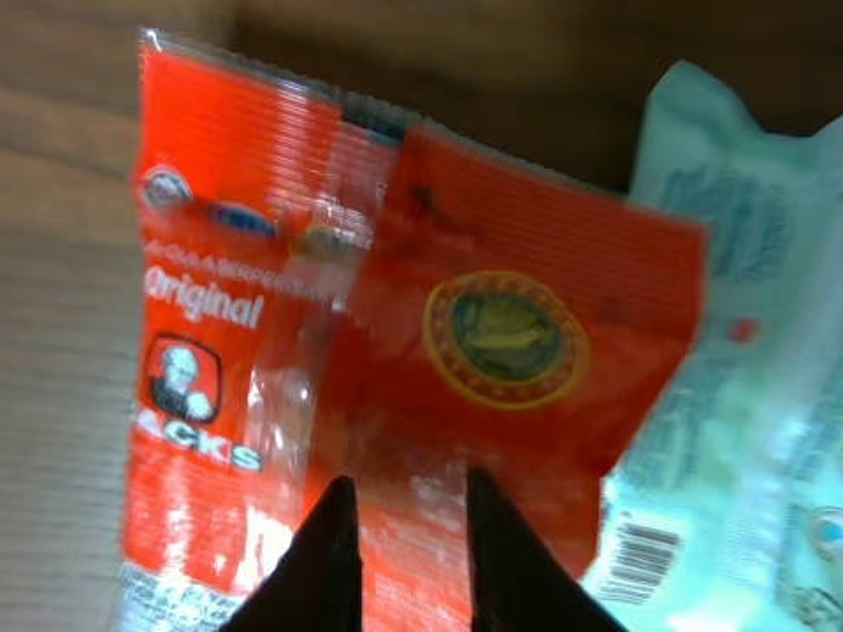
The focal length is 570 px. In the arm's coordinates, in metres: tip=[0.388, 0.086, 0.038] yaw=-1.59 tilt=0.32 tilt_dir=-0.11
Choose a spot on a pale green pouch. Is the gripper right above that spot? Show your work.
Pale green pouch: at (761, 483)
Spot straight below the gripper: (396, 504)
Error right in the image ~ 0.080 m
Error up in the image ~ -0.005 m (as if seen from straight overhead; perspective puts the point's pixel above the landing spot)
Image right, in the arm's axes = (cos(yaw), sin(yaw)) = (cos(-1.59), sin(-1.59)) = (-0.019, -1.000)
Image up, in the arm's axes = (-sin(yaw), cos(yaw)) = (1.000, -0.019)
Move = error right * image right + error up * image up = 0.080 * (-0.019, -1.000) + (-0.005) * (1.000, -0.019) = (-0.007, -0.080) m
New position = tip + move = (0.388, 0.086) + (-0.007, -0.080) = (0.381, 0.006) m
Distance to move = sqrt((-0.007)**2 + (-0.080)**2) = 0.080 m
Lined up (within 0.02 m)? 0.080 >= 0.02, so no
